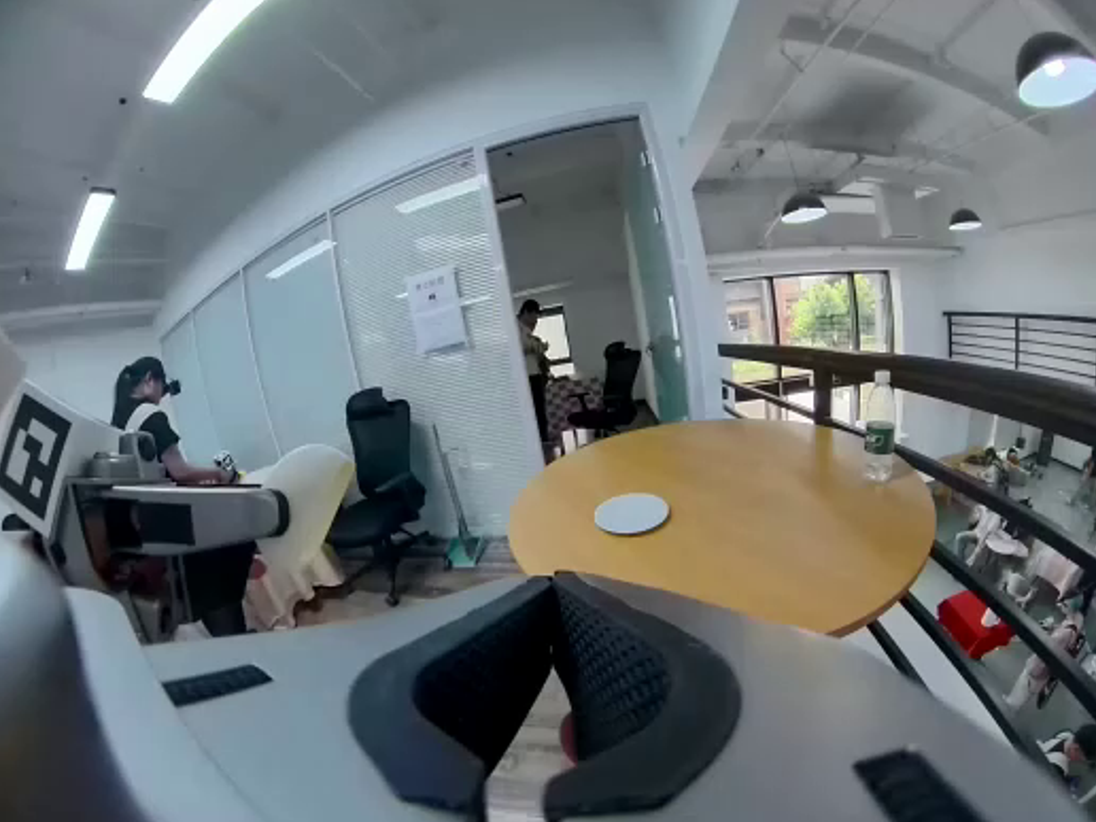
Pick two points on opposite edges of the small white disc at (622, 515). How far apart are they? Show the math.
Actual size: about 15.2 cm
Opposite edges: (595, 515), (670, 515)
Size in the image = 670 - 595 = 75 px
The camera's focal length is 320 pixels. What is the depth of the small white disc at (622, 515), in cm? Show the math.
Depth = focal length * actual size / size in the image = 320 * 15.2 / 75 = 64.9 cm
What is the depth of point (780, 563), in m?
0.40
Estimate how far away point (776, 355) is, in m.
1.17
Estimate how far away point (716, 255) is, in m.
3.91
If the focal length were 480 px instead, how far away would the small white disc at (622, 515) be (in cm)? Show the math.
Depth = focal length * actual size / size in the image = 480 * 15.2 / 75 = 97.3 cm
